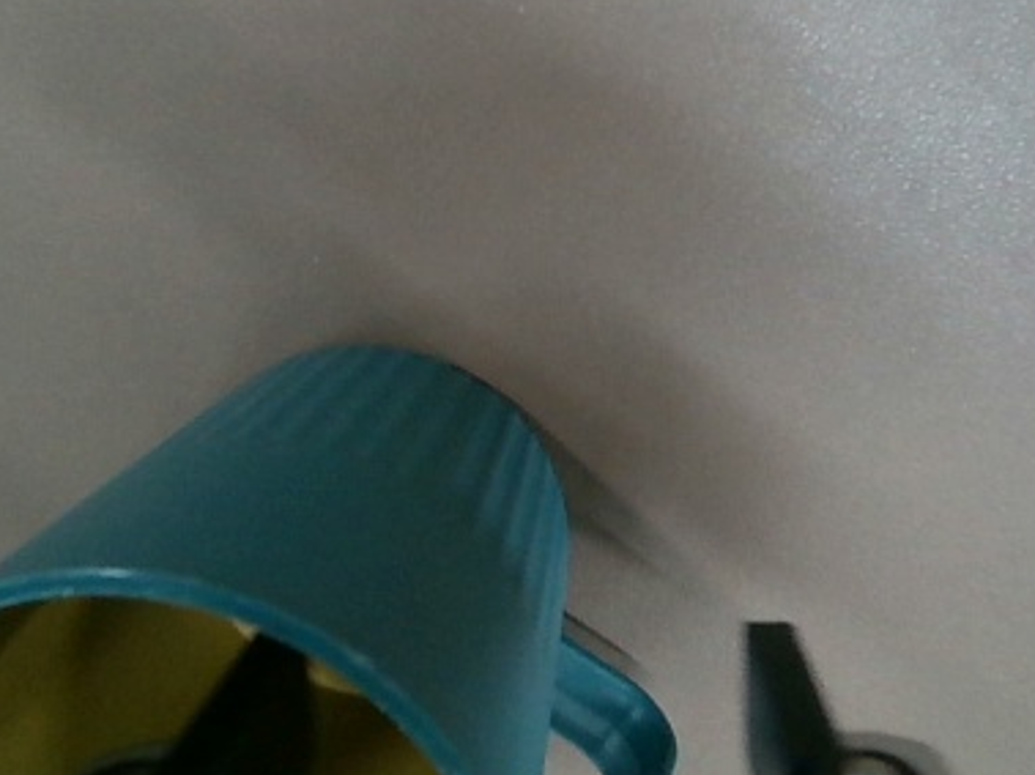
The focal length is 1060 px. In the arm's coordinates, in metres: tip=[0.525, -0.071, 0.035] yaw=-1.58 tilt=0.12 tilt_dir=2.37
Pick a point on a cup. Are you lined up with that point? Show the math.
Cup: at (302, 636)
Going straight down, the gripper lands at: (534, 630)
Error right in the picture ≈ -0.014 m
Error up in the picture ≈ 0.036 m
Picture right, in the arm's axes = (cos(yaw), sin(yaw)) = (cos(-1.58), sin(-1.58)) = (-0.009, -1.000)
Picture up, in the arm's axes = (-sin(yaw), cos(yaw)) = (1.000, -0.009)
Move = error right · picture right + error up · picture up = -0.014 · (-0.009, -1.000) + 0.036 · (1.000, -0.009) = (0.036, 0.014) m
New position = tip + move = (0.525, -0.071) + (0.036, 0.014) = (0.561, -0.057) m
Distance to move = √(0.036² + 0.014²) = 0.039 m
Lined up (within 0.02 m)? 0.039 ≥ 0.02, so no
